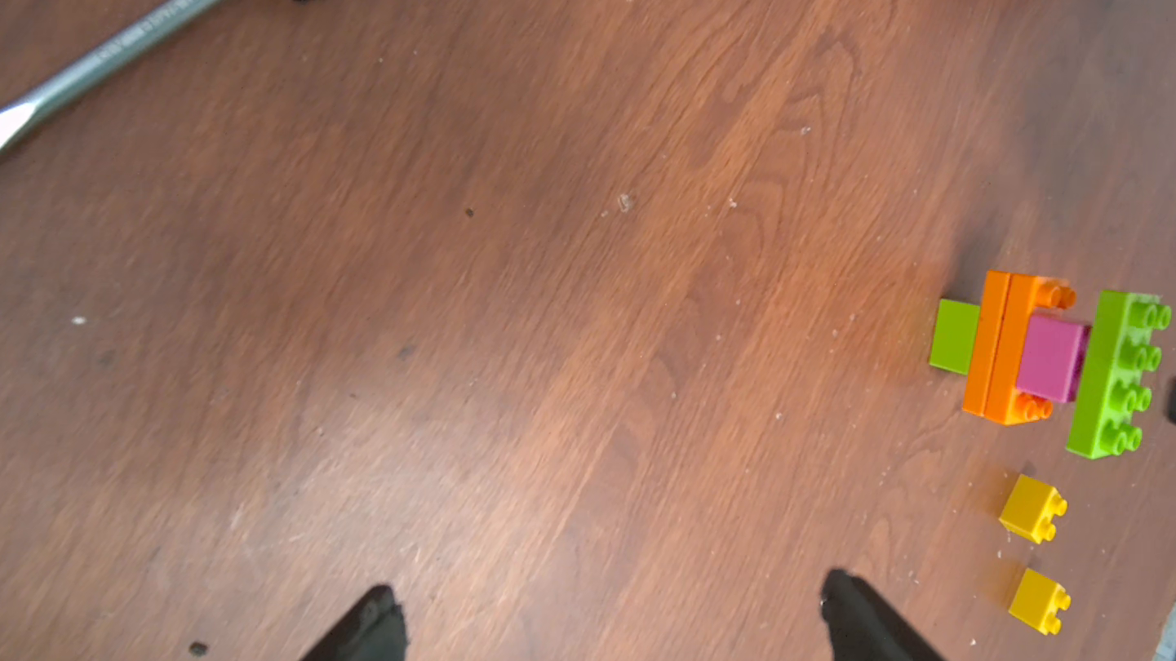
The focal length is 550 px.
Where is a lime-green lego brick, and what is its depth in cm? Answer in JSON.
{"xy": [1131, 315], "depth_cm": 23.4}
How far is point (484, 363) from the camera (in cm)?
16.5
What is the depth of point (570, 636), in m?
0.197
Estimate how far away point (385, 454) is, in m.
0.155
